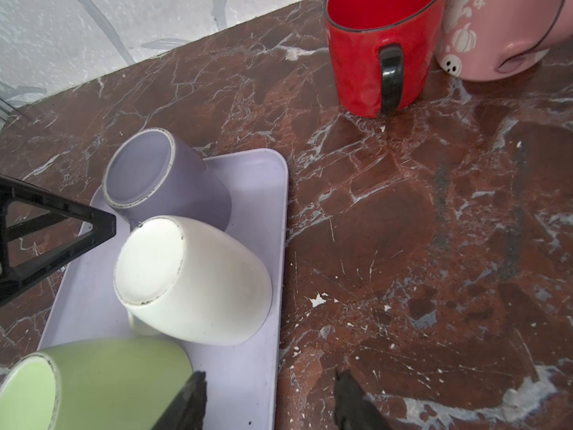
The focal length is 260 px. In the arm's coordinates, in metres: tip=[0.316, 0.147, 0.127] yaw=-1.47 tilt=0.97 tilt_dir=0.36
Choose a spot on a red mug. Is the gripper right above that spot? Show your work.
Red mug: at (383, 34)
Going straight down, the gripper lands at: (320, 376)
Offset right in the image: about 0.079 m
Offset up in the image: about 0.201 m
Image right, in the arm's axes = (cos(yaw), sin(yaw)) = (cos(-1.47), sin(-1.47)) = (0.101, -0.995)
Image up, in the arm's axes = (-sin(yaw), cos(yaw)) = (0.995, 0.101)
Move = offset right * image right + offset up * image up = 0.079 * (0.101, -0.995) + 0.201 * (0.995, 0.101) = (0.208, -0.058) m
New position = tip + move = (0.316, 0.147) + (0.208, -0.058) = (0.524, 0.089) m
Distance to move = sqrt(0.208^2 + (-0.058)^2) = 0.216 m
Lined up (within 0.02 m)? 0.216 >= 0.02, so no
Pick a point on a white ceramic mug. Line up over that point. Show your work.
White ceramic mug: at (192, 283)
Going straight down, the gripper lands at: (320, 376)
Offset right in the image: about -0.050 m
Offset up in the image: about 0.045 m
Image right, in the arm's axes = (cos(yaw), sin(yaw)) = (cos(-1.47), sin(-1.47)) = (0.101, -0.995)
Image up, in the arm's axes = (-sin(yaw), cos(yaw)) = (0.995, 0.101)
Move = offset right * image right + offset up * image up = -0.050 * (0.101, -0.995) + 0.045 * (0.995, 0.101) = (0.040, 0.054) m
New position = tip + move = (0.316, 0.147) + (0.040, 0.054) = (0.356, 0.201) m
Distance to move = sqrt(0.040^2 + 0.054^2) = 0.067 m
Lined up already (within 0.02 m)? 0.067 >= 0.02, so no
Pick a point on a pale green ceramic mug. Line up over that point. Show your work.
Pale green ceramic mug: at (81, 399)
Going straight down, the gripper lands at: (320, 376)
Offset right in the image: about -0.118 m
Offset up in the image: about -0.009 m
Image right, in the arm's axes = (cos(yaw), sin(yaw)) = (cos(-1.47), sin(-1.47)) = (0.101, -0.995)
Image up, in the arm's axes = (-sin(yaw), cos(yaw)) = (0.995, 0.101)
Move = offset right * image right + offset up * image up = -0.118 * (0.101, -0.995) + (-0.009) * (0.995, 0.101) = (-0.021, 0.117) m
New position = tip + move = (0.316, 0.147) + (-0.021, 0.117) = (0.295, 0.264) m
Distance to move = sqrt((-0.021)^2 + 0.117^2) = 0.119 m
Lined up already (within 0.02 m)? 0.119 >= 0.02, so no
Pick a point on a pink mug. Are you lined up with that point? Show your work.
Pink mug: at (499, 36)
Going straight down, the gripper lands at: (320, 376)
Offset right in the image: about 0.163 m
Offset up in the image: about 0.212 m
Image right, in the arm's axes = (cos(yaw), sin(yaw)) = (cos(-1.47), sin(-1.47)) = (0.101, -0.995)
Image up, in the arm's axes = (-sin(yaw), cos(yaw)) = (0.995, 0.101)
Move = offset right * image right + offset up * image up = 0.163 * (0.101, -0.995) + 0.212 * (0.995, 0.101) = (0.227, -0.141) m
New position = tip + move = (0.316, 0.147) + (0.227, -0.141) = (0.543, 0.006) m
Distance to move = sqrt(0.227^2 + (-0.141)^2) = 0.267 m
Lined up (within 0.02 m)? 0.267 >= 0.02, so no
